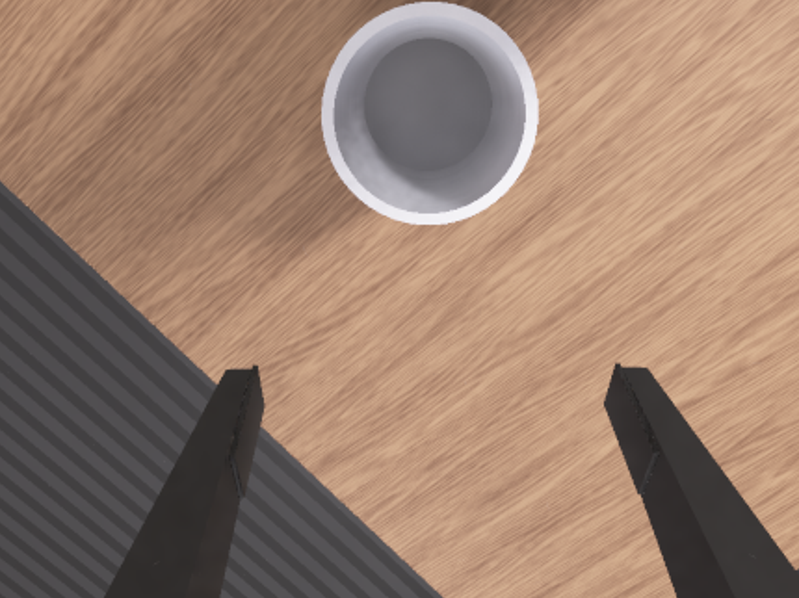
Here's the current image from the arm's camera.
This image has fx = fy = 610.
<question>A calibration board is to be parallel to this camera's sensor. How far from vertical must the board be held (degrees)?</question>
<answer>69</answer>
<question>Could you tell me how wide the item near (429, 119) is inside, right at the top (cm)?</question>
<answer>7.8</answer>
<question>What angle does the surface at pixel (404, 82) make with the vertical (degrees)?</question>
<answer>90</answer>
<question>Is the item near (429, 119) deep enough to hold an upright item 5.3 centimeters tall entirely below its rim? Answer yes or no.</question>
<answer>Yes.</answer>
